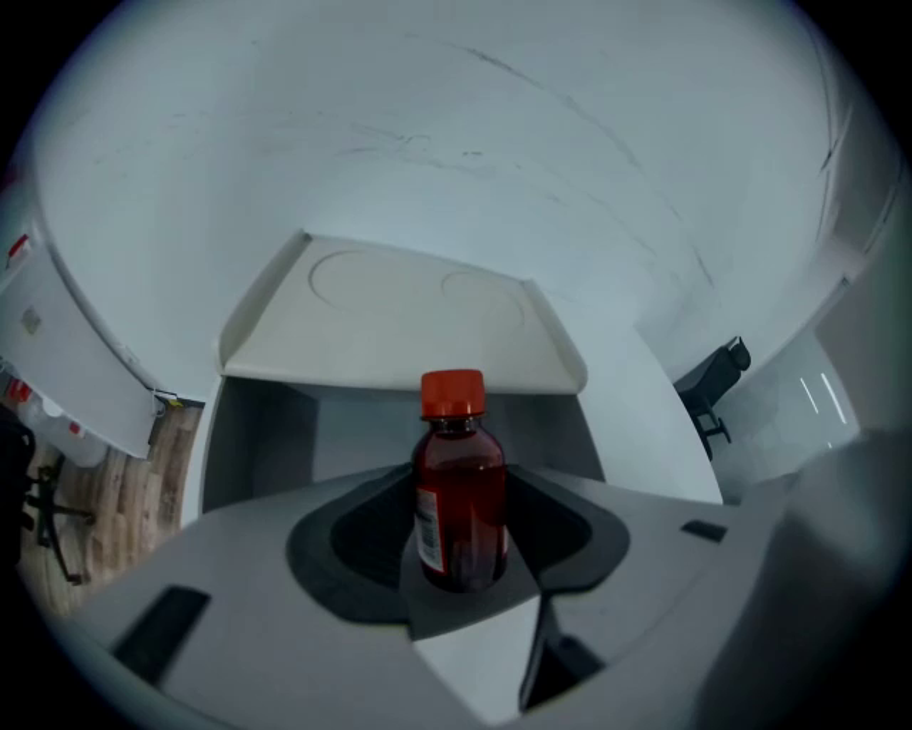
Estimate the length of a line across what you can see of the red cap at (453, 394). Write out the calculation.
Actual span ≈ 2.2 cm
Opposite edges: (452, 369), (454, 418)
Span in the image = √((454 − 452)² + (418 − 369)²) = 49 px
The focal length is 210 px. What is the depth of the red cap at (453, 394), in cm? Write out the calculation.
Depth = focal length × actual span / span in the image = 210 × 2.2 / 49 = 9.4 cm
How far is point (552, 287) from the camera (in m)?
0.410
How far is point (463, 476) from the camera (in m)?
0.085
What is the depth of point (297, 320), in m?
0.094
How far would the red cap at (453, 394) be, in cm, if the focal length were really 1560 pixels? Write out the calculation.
Depth = focal length × actual span / span in the image = 1560 × 2.2 / 49 = 70.0 cm
